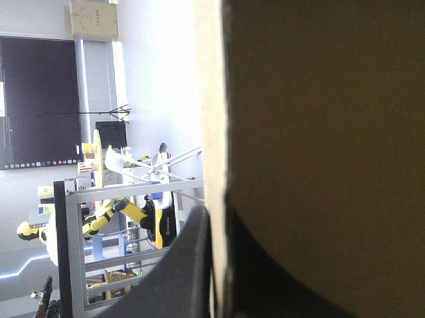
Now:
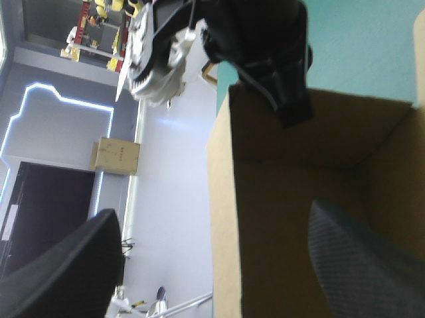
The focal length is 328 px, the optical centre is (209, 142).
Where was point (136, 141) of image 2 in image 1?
[111, 1]
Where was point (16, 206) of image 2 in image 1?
[1, 83]
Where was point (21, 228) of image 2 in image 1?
[14, 105]
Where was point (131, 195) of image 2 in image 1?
[118, 63]
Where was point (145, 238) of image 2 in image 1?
[140, 103]
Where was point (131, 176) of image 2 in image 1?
[114, 42]
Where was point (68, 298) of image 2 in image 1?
on the gripper
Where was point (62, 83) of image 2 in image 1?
out of view
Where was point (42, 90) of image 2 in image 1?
out of view
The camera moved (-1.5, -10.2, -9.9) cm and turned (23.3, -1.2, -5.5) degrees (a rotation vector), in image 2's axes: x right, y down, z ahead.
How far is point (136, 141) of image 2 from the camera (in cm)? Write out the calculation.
Match in image 1: (111, 1)
Lens distortion: small
Without the rotation = (111, 1) rotated by (-23.3, 1.2, 5.5) degrees = (133, 135)
Shift in y = 135 - 141 = -6 px, too small to triangulate
Depth ~ 591.2 cm
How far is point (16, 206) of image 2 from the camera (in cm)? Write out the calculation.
Match in image 1: (1, 83)
Lens distortion: small
Without the rotation = (1, 83) rotated by (-23.3, 1.2, 5.5) degrees = (11, 199)
Shift in y = 199 - 206 = -7 px, too small to triangulate
Depth ~ 480.7 cm
